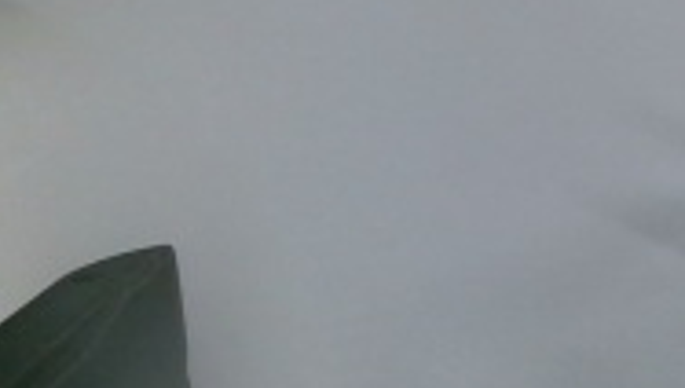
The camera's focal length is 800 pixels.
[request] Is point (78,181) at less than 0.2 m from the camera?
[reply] No
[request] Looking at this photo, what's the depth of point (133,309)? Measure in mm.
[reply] About 81 mm
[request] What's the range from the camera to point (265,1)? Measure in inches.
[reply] About 16.7 in
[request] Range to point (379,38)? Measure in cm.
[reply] About 37.0 cm
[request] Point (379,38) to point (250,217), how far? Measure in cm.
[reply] About 13.8 cm
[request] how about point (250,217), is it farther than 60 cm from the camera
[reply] No
